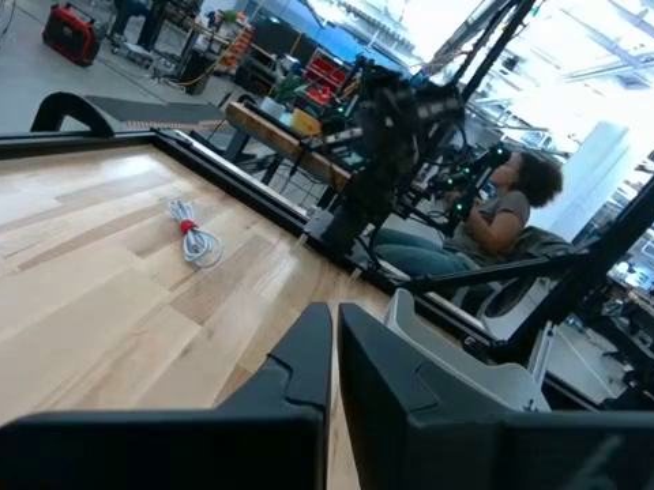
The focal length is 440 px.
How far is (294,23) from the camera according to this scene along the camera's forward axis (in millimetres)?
4689

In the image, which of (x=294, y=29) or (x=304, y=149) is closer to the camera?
(x=304, y=149)

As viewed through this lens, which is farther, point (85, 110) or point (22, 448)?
point (85, 110)

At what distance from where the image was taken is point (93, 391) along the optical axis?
0.925 feet

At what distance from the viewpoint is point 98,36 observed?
4.26 meters

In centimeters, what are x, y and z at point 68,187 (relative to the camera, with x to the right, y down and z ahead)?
(-28.9, -6.5, 47.7)

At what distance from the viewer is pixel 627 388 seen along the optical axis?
806 millimetres

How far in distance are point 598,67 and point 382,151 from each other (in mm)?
4839

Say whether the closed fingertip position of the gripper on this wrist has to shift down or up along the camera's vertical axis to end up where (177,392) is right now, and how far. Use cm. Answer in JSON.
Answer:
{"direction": "down", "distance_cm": 9.1}

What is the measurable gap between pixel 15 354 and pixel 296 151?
149.8cm

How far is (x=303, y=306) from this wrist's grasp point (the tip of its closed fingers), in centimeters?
44.8

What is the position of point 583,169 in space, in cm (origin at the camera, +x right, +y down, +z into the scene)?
(262.3, -77.3, 463.1)

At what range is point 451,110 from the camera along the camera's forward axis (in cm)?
61.5

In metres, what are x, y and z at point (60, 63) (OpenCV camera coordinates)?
(-2.445, -1.670, 3.901)

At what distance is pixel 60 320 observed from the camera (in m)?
0.32

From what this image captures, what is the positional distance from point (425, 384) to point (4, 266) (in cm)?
37.2

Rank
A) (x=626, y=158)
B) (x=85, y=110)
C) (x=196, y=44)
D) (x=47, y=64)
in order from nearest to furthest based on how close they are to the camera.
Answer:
(x=85, y=110) < (x=47, y=64) < (x=626, y=158) < (x=196, y=44)

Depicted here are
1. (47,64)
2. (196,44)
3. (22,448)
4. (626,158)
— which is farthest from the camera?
(196,44)

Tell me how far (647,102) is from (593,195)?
0.96 m

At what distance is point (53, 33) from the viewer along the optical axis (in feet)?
13.47

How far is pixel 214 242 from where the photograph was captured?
56.7 centimetres

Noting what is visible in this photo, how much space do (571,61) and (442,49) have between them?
1.28m

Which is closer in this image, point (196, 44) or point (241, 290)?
point (241, 290)

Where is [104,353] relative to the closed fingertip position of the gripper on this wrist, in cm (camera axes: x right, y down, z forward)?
(-16.8, 6.0, 20.5)

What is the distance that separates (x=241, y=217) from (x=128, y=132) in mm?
220

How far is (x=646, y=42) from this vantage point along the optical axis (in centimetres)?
395.4

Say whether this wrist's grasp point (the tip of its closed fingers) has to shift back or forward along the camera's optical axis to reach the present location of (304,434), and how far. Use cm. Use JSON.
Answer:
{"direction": "back", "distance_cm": 7.4}
